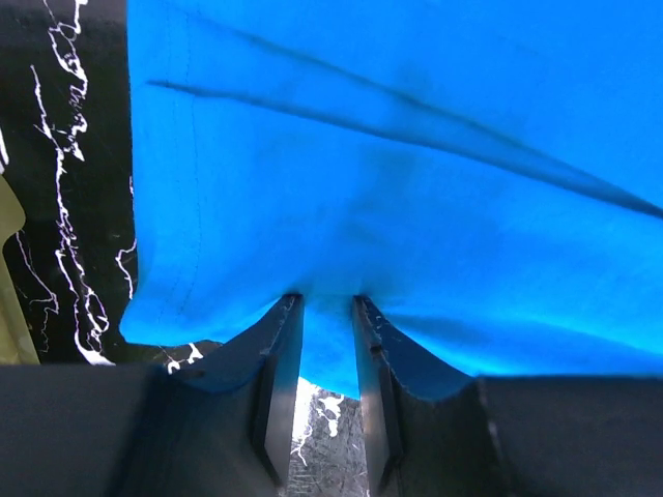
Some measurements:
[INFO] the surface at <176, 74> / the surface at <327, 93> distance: 0.05 m
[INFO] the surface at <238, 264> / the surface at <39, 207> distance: 0.10 m
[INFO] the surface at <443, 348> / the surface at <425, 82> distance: 0.09 m
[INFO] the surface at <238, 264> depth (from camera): 0.15 m
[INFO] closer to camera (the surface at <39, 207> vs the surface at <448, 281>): The surface at <448, 281>
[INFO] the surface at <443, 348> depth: 0.15 m
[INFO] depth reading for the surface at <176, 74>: 0.13 m
